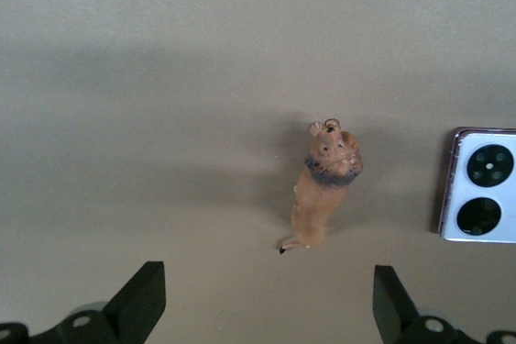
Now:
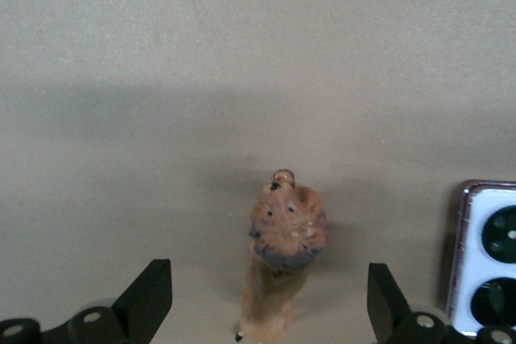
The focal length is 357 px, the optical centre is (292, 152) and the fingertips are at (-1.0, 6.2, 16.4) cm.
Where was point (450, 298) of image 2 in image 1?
[442, 215]
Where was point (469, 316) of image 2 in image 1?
[456, 226]
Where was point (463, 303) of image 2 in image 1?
[451, 217]
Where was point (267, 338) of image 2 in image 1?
[314, 242]
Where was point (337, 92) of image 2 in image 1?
[361, 60]
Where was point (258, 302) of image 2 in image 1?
[309, 215]
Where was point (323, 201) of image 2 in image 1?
[357, 141]
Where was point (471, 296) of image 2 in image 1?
[457, 212]
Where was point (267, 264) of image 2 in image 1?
[320, 184]
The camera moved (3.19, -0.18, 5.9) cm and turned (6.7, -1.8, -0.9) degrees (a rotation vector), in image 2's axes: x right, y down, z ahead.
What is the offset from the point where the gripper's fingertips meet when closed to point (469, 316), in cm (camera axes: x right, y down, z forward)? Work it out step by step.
Same point in image 1: (456, 226)
Lens distortion: small
With the camera's turn undone = (456, 226) rotated by (-6.7, 1.8, 0.9) degrees = (474, 275)
Shift in y = 275 - 316 = -41 px
Pixels from centre = 275 - 152 = 123 px
Depth = (focal length * move down - pixels from centre * move ahead) / shift = (357 * (-0.18) - 123 * 5.9) / (-41) = (-64.26 - 725.7) / (-41) = -789.96 / (-41) = 19.3 cm
Right of the camera ~ 9.7 cm
Down from the camera ~ 9.0 cm
From the fingertips = (right, down, depth) - fingertips = (9.7, 9.0, 19.3) - (-1.0, 6.2, 16.4) = (10.7, 2.8, 2.9) cm
Between the fingers? no
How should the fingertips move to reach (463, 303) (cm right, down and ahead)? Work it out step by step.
Same point in image 1: (451, 217)
Lens distortion: small
With the camera's turn undone = (451, 217) rotated by (-6.7, 1.8, 0.9) degrees = (468, 265)
Shift in y = 265 - 303 = -38 px
Pixels from centre = 265 - 152 = 113 px
Depth = (focal length * move down - pixels from centre * move ahead) / shift = (357 * (-0.18) - 113 * 5.9) / (-38) = (-64.26 - 666.7) / (-38) = -730.96 / (-38) = 19.2 cm
Right of the camera = (x - centre x) * depth / focal length = (463 - 292) * 19.2 / 357 = 9.2 cm
Down from the camera = (y - centre y) * depth / focal length = (303 - 152) * 19.2 / 357 = 8.1 cm
From the fingertips = (right, down, depth) - fingertips = (9.2, 8.1, 19.2) - (-1.0, 6.2, 16.4) = (10.2, 1.9, 2.8) cm
Between the fingers? no
